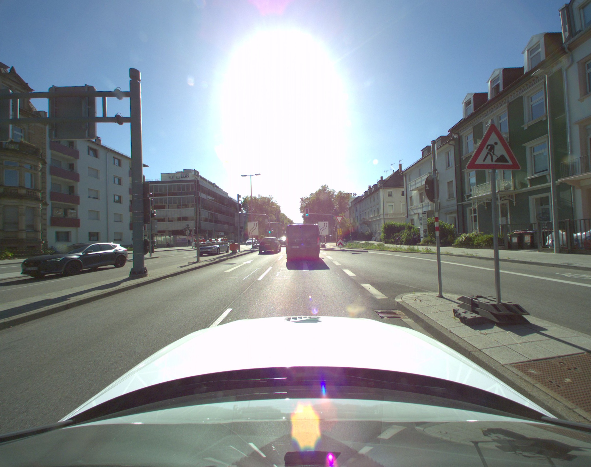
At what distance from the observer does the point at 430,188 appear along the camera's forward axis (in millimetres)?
4661

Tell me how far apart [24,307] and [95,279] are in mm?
5158

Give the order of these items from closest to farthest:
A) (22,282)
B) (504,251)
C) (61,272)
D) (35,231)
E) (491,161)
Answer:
(491,161)
(22,282)
(61,272)
(504,251)
(35,231)

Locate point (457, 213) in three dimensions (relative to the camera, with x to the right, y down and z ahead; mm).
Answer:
(17279, -1993, 24161)

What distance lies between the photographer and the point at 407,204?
117 ft

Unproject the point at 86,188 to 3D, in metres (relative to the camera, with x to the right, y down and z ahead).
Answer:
(-26.93, -5.50, 27.94)

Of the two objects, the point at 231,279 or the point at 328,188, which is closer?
the point at 231,279

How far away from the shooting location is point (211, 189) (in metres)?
64.3

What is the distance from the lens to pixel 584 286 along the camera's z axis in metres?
5.10

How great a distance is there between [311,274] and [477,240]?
13984mm

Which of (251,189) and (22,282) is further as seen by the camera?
(251,189)

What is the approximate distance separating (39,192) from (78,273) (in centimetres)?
1781

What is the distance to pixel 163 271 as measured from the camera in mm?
8941

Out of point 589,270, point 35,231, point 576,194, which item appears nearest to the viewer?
point 589,270

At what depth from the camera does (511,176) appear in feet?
58.4

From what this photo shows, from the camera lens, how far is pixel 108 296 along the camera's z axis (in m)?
5.73

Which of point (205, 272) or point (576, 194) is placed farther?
point (576, 194)

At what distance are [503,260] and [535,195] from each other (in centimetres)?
1095

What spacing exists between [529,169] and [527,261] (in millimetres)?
12448

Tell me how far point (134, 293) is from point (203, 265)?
4988 millimetres

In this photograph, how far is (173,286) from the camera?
683cm

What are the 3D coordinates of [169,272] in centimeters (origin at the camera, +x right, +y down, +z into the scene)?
(-519, 158, 880)

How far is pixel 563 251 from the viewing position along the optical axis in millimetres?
10405
